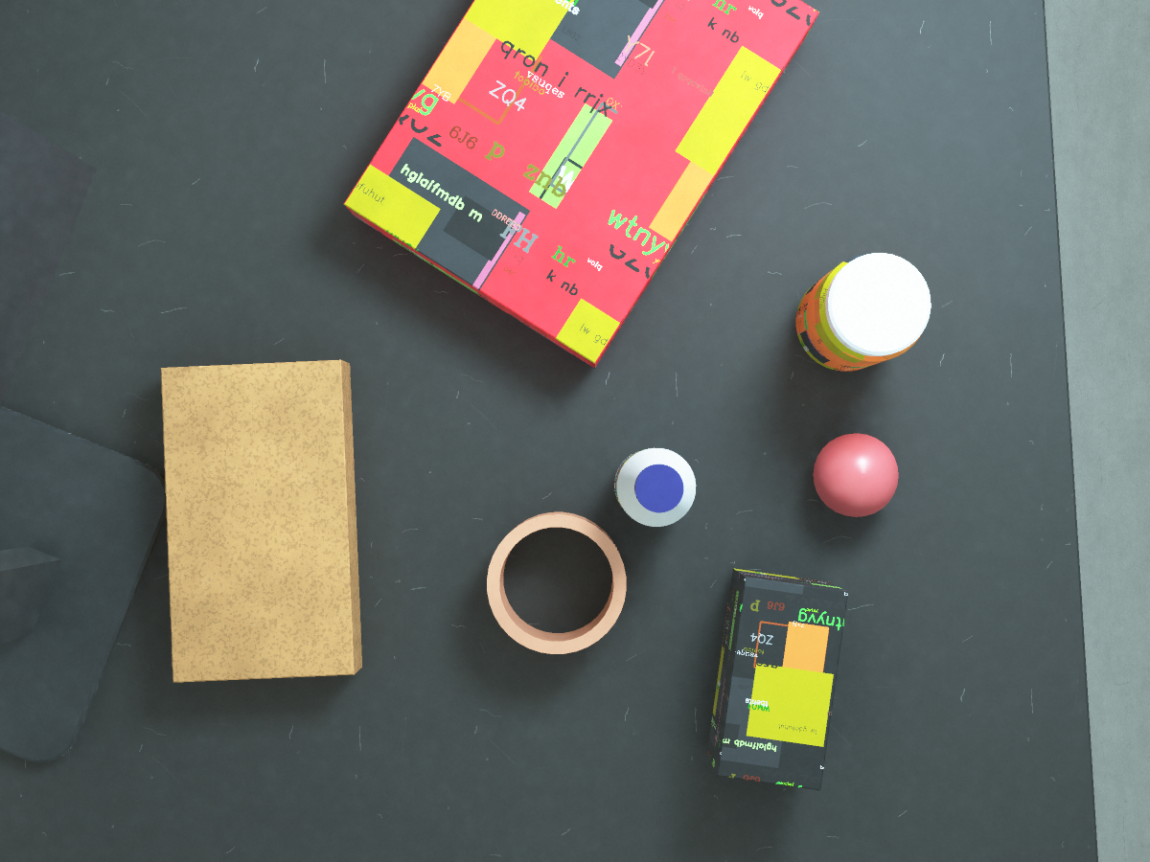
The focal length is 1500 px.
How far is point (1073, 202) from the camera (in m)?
1.476
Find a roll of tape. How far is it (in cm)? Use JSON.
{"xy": [540, 637], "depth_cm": 100.6}
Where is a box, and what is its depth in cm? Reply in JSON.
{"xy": [776, 679], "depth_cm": 96.5}
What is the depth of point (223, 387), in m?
1.009
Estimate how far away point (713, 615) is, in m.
1.044
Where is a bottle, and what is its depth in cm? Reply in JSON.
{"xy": [655, 487], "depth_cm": 92.4}
